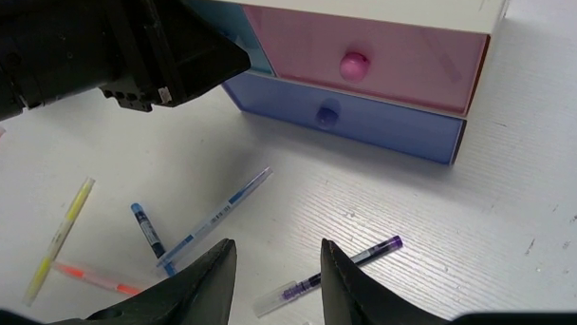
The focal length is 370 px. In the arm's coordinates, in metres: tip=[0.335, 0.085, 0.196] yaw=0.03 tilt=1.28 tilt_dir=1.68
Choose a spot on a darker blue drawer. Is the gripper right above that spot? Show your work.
Darker blue drawer: at (227, 16)
Spot straight below the gripper: (344, 306)
Offset right in the image ~ -0.051 m
Offset up in the image ~ 0.178 m
Image right, in the arm's axes = (cos(yaw), sin(yaw)) = (cos(0.03), sin(0.03)) = (1.000, 0.030)
Image up, in the arm's axes = (-sin(yaw), cos(yaw)) = (-0.030, 1.000)
Move = offset right * image right + offset up * image up = -0.051 * (1.000, 0.030) + 0.178 * (-0.030, 1.000) = (-0.056, 0.176) m
Goal = tip + move = (0.335, 0.085) + (-0.056, 0.176) = (0.279, 0.261) m
Distance to move = sqrt((-0.056)**2 + 0.176**2) = 0.185 m
Lined up (within 0.02 m)? 0.185 >= 0.02, so no
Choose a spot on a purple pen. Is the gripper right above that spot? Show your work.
Purple pen: at (289, 292)
Spot straight below the gripper: (344, 306)
Offset right in the image ~ -0.046 m
Offset up in the image ~ 0.012 m
Image right, in the arm's axes = (cos(yaw), sin(yaw)) = (cos(0.03), sin(0.03)) = (1.000, 0.030)
Image up, in the arm's axes = (-sin(yaw), cos(yaw)) = (-0.030, 1.000)
Move = offset right * image right + offset up * image up = -0.046 * (1.000, 0.030) + 0.012 * (-0.030, 1.000) = (-0.046, 0.011) m
Goal = tip + move = (0.335, 0.085) + (-0.046, 0.011) = (0.289, 0.096) m
Distance to move = sqrt((-0.046)**2 + 0.011**2) = 0.047 m
Lined up (within 0.02 m)? 0.047 >= 0.02, so no
